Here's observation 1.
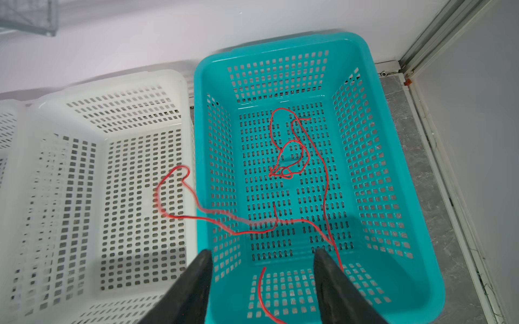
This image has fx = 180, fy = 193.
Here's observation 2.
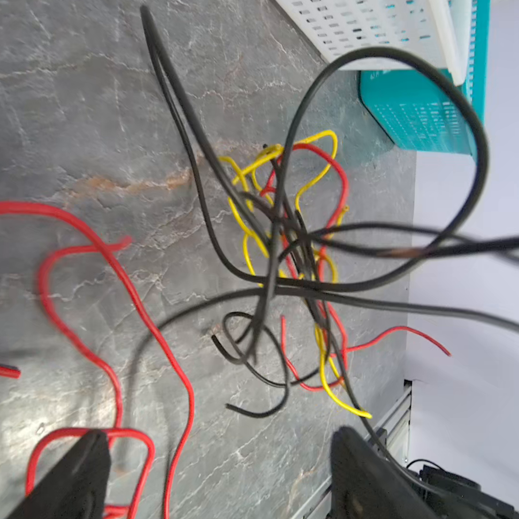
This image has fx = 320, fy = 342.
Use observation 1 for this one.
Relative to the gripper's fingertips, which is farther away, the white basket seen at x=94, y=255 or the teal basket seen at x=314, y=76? The white basket
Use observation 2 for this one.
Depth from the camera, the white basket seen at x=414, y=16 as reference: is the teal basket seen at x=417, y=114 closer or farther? Farther
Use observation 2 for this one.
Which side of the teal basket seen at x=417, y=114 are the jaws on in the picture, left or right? Left
